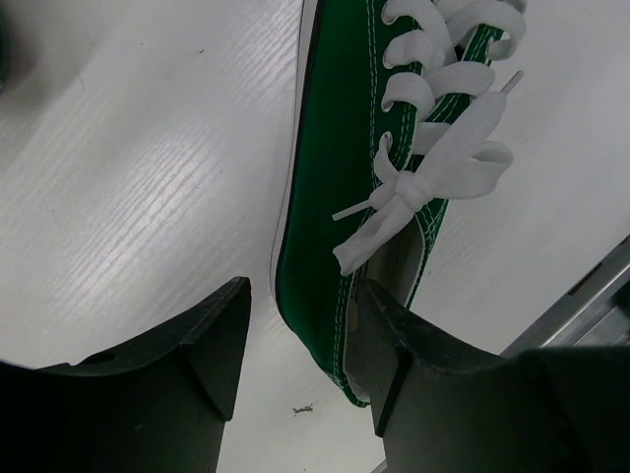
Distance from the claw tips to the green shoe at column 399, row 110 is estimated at 7.2 cm.
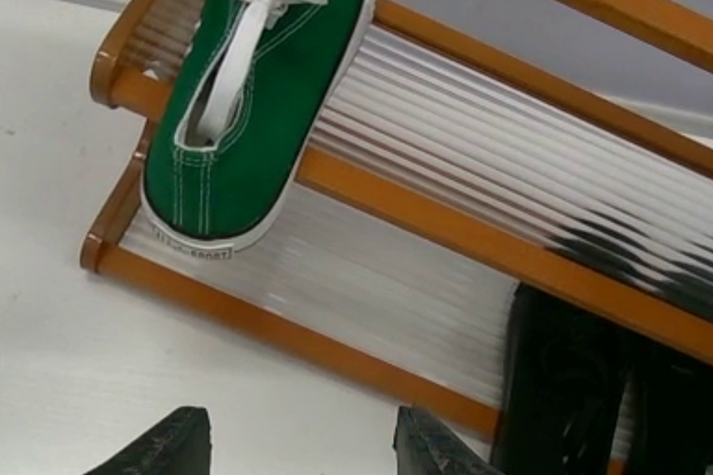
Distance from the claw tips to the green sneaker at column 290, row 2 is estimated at 24.9 cm.
